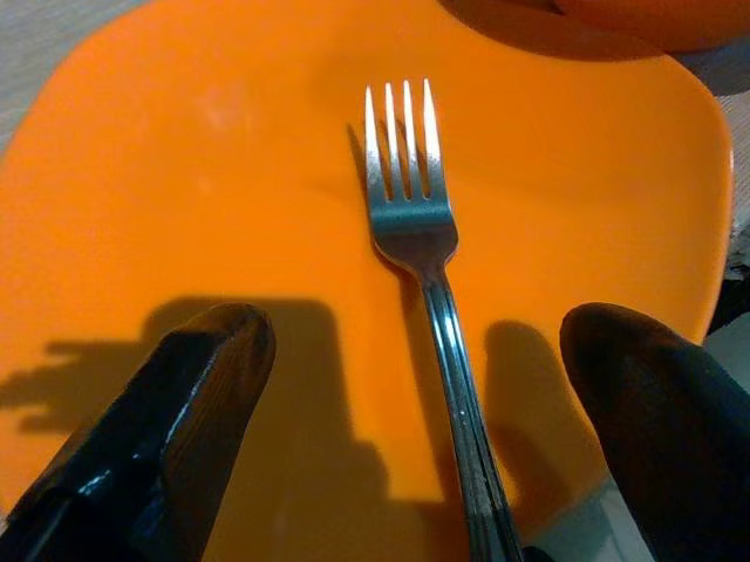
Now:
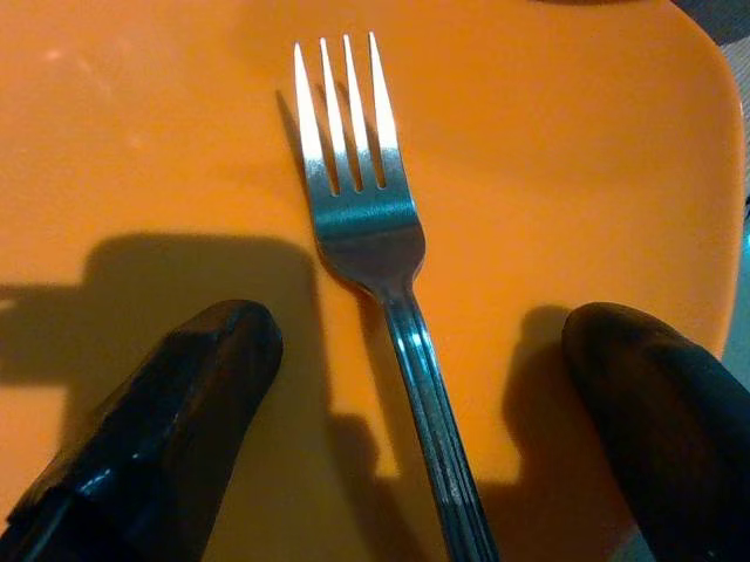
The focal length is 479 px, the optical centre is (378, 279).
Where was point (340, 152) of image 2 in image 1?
[395, 169]
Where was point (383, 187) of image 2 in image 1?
[428, 197]
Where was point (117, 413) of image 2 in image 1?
on the gripper
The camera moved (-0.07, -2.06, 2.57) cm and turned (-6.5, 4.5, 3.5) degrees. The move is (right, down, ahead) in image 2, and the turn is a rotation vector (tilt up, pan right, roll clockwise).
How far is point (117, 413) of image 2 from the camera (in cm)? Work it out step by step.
In image 1: it moves with the camera, so can't triangulate
Depth ≈ 6.2 cm
